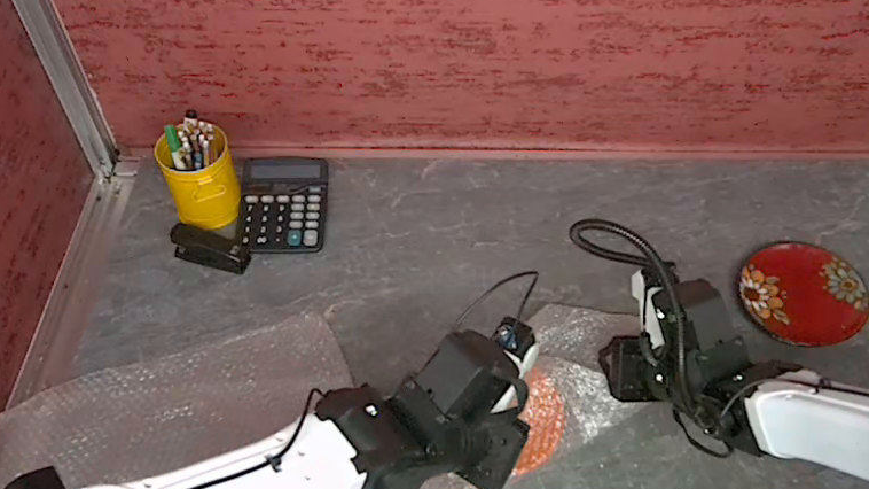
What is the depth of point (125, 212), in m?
1.17
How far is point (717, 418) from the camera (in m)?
0.70
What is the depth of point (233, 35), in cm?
109.7
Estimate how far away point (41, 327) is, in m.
1.10
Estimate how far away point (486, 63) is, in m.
1.13
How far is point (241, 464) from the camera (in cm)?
52.2
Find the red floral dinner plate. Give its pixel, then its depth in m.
(805, 295), 1.070 m
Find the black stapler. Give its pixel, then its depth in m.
(218, 251), 1.083 m
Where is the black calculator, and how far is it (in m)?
(283, 204), 1.141 m
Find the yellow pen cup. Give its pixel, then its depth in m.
(204, 199), 1.086 m
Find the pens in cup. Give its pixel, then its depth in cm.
(192, 142), 101.1 cm
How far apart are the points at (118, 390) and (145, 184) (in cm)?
35.4
